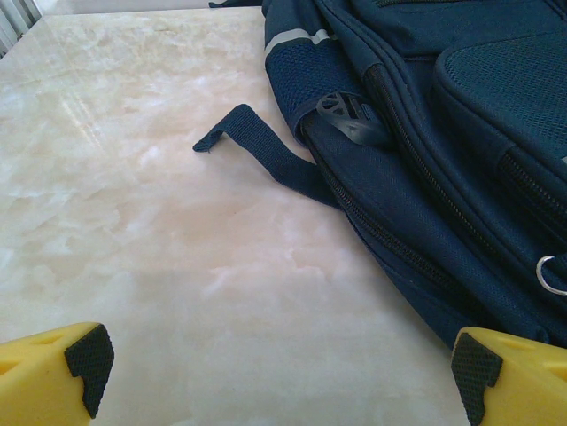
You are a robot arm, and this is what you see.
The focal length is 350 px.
Question: How far ahead, along the approach direction, is the bag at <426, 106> from the gripper fingers?
Answer: 10 centimeters

Question: Give the horizontal offset in the image from the fingertips to the grey strip at <298, 33>.
Answer: right by 1 centimeter

Question: I need the approach-axis distance from the fingertips to the grey strip at <298, 33>.
Answer: 20 centimeters

Question: Which way should the end effector shift to line up with the dark strap at <299, 175>, left or right?
Answer: right

